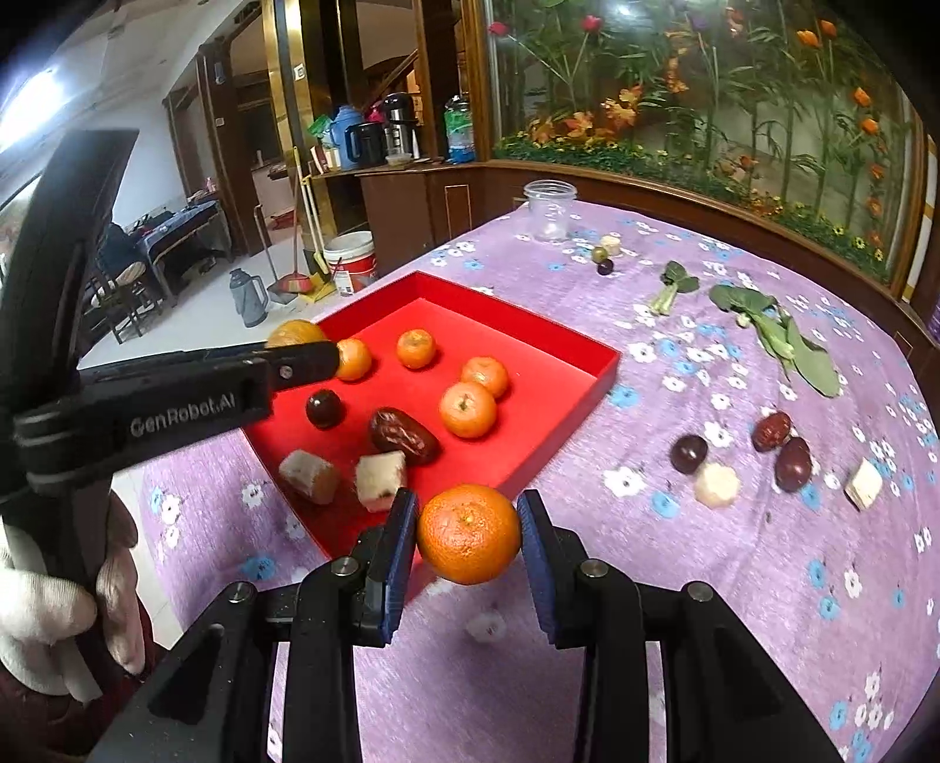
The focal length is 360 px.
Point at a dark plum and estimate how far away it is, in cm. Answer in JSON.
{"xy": [324, 408], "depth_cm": 25.1}
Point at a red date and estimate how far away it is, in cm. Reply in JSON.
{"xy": [403, 436], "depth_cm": 22.1}
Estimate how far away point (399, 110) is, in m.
1.34
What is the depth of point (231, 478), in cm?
23.0
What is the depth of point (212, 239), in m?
2.94
